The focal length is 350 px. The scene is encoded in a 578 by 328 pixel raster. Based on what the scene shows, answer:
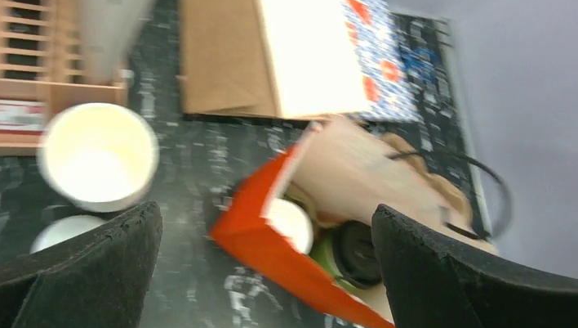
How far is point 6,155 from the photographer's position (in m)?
0.423

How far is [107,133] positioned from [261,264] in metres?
0.238

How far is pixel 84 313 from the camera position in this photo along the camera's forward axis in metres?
0.086

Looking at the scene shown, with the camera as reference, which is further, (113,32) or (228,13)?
(228,13)

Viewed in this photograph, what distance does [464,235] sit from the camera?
0.307 metres

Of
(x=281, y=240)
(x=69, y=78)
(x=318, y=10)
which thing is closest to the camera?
(x=281, y=240)

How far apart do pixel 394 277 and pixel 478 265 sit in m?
0.043

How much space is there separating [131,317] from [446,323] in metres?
0.097

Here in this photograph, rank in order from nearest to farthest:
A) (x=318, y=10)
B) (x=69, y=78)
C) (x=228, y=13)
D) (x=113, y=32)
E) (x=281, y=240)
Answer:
(x=281, y=240)
(x=113, y=32)
(x=69, y=78)
(x=228, y=13)
(x=318, y=10)

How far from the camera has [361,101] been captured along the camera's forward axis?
584 mm

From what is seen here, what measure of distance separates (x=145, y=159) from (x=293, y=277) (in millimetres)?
198

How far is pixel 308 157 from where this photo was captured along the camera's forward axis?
0.369m

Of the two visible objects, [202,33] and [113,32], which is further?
[202,33]

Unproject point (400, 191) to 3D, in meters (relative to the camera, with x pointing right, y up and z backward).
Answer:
(0.113, -0.028, -0.363)

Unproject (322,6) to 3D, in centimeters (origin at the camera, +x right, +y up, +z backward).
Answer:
(5.8, 27.7, -63.0)

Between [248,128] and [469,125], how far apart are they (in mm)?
505

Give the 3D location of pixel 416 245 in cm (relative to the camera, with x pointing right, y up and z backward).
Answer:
(3.8, -2.4, -10.7)

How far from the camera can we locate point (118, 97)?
1.384 ft

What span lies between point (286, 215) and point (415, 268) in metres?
0.308

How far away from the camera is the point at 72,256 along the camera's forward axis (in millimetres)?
86

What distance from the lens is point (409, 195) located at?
35.5 centimetres

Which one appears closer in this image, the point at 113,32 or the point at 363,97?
the point at 113,32

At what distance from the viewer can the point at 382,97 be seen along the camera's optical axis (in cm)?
64.0
